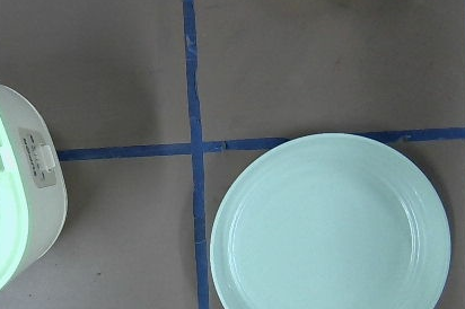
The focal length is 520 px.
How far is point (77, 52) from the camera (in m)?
0.467
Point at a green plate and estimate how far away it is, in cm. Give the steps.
Pixel: (331, 245)
Endpoints: (210, 250), (449, 250)
Span in pixels = 449 - 210 = 239 px
Real span ≈ 20.5 cm
Distance = focal length × real span / span in pixels = 520 × 20.5 / 239 = 44.6 cm
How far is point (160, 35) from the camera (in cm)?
46.2
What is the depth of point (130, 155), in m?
0.472
